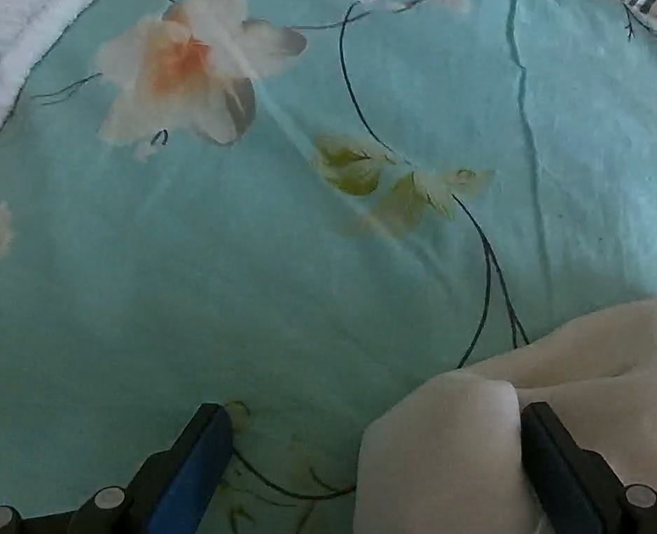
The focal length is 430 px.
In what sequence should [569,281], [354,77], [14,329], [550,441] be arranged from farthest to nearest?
[354,77]
[569,281]
[14,329]
[550,441]

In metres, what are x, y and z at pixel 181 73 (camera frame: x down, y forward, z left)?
(-0.085, 0.170, 0.066)

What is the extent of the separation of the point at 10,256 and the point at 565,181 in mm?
228

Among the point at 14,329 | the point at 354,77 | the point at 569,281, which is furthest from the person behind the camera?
the point at 354,77

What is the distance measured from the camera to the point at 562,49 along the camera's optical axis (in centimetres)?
20.4

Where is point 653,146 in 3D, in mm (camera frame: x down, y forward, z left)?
(-72, 185, -179)

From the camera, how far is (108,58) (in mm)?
175

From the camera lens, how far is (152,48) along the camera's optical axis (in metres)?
0.175

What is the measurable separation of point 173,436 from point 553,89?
22.9 centimetres

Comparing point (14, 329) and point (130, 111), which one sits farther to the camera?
point (130, 111)

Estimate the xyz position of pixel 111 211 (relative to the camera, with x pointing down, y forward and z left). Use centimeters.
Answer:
(-2.1, 14.1, 7.9)

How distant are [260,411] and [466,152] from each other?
0.128 metres

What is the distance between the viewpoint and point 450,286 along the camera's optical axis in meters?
0.140

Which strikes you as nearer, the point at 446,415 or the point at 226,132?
the point at 446,415

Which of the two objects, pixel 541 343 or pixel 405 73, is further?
pixel 405 73

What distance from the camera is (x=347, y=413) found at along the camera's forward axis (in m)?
0.120

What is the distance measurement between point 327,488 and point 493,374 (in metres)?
0.059

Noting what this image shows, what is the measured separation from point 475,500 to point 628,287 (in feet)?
0.382

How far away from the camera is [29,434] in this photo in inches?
4.01

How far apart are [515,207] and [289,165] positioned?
0.089m

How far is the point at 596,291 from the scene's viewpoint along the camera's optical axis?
143 mm

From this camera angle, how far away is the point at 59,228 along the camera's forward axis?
13.6 cm

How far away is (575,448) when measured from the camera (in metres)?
0.080
